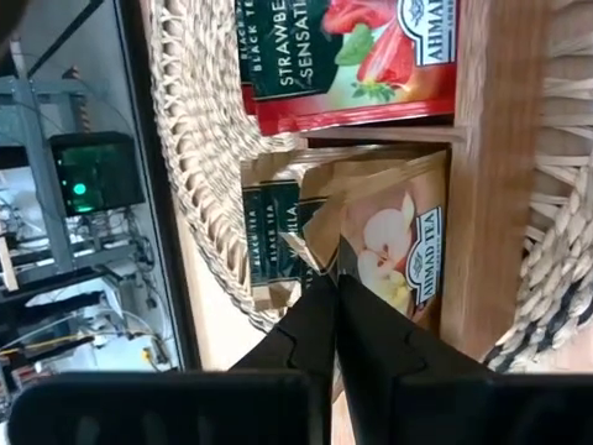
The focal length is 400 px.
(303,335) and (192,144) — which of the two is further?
(192,144)

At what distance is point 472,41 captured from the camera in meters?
0.112

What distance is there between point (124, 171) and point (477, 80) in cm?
255.6

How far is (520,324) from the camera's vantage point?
0.535 ft

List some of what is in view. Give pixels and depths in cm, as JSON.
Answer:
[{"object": "strawberry sachets", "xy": [349, 56], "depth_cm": 12.5}, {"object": "pale apple tea sachet", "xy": [389, 241], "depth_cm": 11.7}]

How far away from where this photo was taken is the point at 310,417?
0.119 feet

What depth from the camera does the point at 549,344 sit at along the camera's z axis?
0.158m

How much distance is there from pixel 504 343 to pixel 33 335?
3173mm

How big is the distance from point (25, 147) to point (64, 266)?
734 mm

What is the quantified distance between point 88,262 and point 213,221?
8.623ft

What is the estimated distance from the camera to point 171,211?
39.7 cm

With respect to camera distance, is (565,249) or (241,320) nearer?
(565,249)

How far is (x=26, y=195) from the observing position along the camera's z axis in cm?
243.2

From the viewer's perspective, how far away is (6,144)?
2.385m

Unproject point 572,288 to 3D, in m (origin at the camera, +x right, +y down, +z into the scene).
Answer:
(0.102, 0.025, 0.146)

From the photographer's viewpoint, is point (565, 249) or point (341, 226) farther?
point (565, 249)

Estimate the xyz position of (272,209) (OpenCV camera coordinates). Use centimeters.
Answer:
(-0.9, -0.5, 14.9)

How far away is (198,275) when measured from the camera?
1.277 feet
